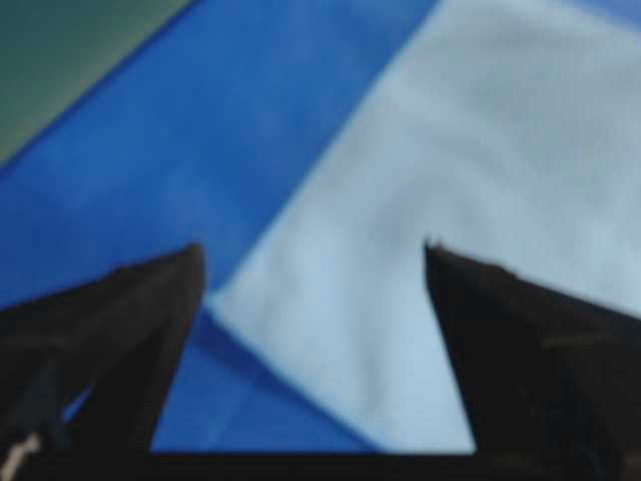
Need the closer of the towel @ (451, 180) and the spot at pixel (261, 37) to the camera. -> the towel @ (451, 180)
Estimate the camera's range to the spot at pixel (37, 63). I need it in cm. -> 32 cm
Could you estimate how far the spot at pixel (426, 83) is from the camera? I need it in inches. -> 14 in
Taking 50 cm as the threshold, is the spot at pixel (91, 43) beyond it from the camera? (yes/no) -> no
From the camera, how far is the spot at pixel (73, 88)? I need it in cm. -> 34 cm
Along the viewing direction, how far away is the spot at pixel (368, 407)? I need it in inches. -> 10 in
